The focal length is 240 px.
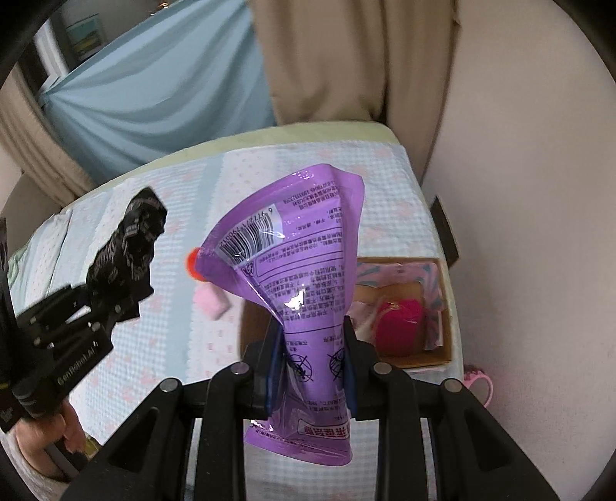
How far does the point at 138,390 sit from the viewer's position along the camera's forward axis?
0.39 m

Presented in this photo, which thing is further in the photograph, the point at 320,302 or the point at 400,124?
the point at 400,124

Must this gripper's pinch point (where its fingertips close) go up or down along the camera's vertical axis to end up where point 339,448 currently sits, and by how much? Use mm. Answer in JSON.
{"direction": "down", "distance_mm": 61}

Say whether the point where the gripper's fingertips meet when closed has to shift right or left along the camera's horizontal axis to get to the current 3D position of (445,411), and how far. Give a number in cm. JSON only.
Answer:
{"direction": "right", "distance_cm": 4.1}

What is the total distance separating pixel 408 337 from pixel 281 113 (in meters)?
0.80

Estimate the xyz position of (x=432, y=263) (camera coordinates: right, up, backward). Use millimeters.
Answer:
(201, -2, -349)

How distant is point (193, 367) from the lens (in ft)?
1.36

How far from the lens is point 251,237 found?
10.8 centimetres

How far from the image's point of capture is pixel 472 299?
55.3cm

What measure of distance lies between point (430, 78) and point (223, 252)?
75.8cm

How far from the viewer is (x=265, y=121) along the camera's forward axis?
91.1cm

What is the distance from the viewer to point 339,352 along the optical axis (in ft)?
0.30

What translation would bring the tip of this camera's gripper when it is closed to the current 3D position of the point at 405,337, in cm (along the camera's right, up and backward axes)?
(14.5, -7.6, -19.4)

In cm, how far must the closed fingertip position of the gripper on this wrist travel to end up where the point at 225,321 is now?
37.8

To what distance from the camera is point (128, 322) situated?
1.562 ft

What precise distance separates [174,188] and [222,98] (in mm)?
483

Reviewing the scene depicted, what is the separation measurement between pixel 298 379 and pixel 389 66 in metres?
0.79

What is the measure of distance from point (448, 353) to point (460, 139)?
0.58 m

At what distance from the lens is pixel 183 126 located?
0.87 meters

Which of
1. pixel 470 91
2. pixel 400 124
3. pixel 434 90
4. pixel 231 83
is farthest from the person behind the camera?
pixel 231 83

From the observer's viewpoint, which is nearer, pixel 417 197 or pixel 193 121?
pixel 417 197

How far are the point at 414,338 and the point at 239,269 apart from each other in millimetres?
311

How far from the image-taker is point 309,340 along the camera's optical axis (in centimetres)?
9.3

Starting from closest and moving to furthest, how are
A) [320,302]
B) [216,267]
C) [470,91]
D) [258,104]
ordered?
[320,302], [216,267], [470,91], [258,104]

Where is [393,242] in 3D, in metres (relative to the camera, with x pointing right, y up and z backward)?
(0.176, 0.041, -0.471)

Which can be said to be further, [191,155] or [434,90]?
[191,155]

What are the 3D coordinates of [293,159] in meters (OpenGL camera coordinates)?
(-0.045, 0.290, -0.623)
